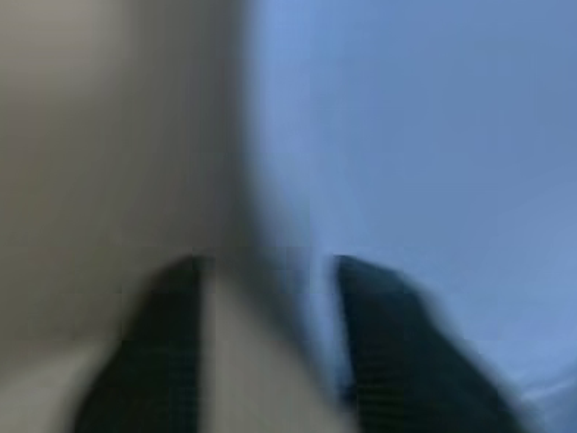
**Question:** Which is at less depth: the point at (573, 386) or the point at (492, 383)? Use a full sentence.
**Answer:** Between the point at (492, 383) and the point at (573, 386), the nearer to the camera turns out to be the point at (492, 383).

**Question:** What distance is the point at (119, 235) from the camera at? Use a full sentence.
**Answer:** Along the camera's viewing axis, the point at (119, 235) is 87 mm out.

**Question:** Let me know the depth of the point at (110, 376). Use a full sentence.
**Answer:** The photo places the point at (110, 376) at a depth of 69 mm.

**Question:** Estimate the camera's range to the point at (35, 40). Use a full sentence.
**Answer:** The z-distance from the camera to the point at (35, 40) is 77 mm.

